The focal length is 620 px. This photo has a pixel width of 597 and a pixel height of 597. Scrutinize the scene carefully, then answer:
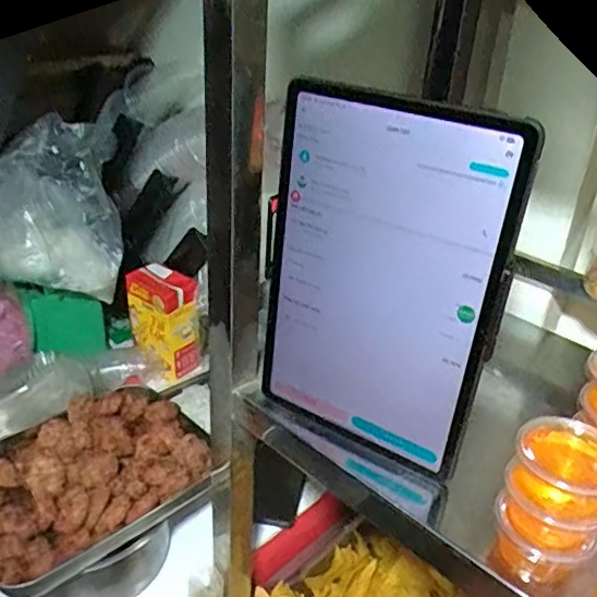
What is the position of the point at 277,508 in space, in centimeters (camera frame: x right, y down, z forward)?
(-2.6, 25.9, 76.8)

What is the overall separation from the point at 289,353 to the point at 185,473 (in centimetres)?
23.9

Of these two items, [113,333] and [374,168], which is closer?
[374,168]

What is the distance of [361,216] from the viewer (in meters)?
0.407

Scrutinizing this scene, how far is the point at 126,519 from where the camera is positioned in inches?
23.64

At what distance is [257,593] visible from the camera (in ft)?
2.357

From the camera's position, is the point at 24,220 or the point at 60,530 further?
the point at 24,220

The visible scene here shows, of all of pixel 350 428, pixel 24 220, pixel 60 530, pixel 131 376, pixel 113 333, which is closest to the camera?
pixel 350 428

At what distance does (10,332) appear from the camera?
0.922 meters

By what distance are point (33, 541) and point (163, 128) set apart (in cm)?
58.0

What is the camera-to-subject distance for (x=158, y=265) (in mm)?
978

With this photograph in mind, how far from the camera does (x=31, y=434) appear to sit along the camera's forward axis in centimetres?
70.1

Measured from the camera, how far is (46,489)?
0.618 meters

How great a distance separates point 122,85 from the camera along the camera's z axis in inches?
33.69

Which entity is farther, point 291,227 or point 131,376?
point 131,376

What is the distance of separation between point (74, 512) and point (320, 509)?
34.4cm

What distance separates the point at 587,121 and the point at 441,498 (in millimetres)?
347

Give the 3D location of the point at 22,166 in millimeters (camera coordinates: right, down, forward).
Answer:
(-354, -170, 799)

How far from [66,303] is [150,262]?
145 mm

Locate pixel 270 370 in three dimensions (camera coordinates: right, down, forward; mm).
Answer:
(-22, 58, 496)

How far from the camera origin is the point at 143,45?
2.830 ft

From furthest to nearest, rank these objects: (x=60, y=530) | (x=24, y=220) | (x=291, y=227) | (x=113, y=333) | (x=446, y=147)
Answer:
(x=113, y=333) > (x=24, y=220) > (x=60, y=530) > (x=291, y=227) > (x=446, y=147)

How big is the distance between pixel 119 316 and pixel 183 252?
0.676ft
